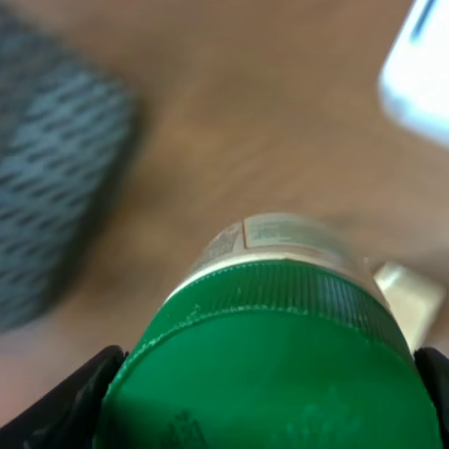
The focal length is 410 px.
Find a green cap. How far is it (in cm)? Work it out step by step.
Position in the image: (269, 366)
Edge pixels: (131, 354), (409, 354)
Apparent span = 409 - 131 = 278 px
Actual span ≈ 5.1 cm
Distance from the camera = focal length × actual span / apparent span = 410 × 5.1 / 278 = 7.5 cm
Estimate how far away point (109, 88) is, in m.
0.468
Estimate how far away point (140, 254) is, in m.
0.505
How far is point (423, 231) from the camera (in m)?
0.338
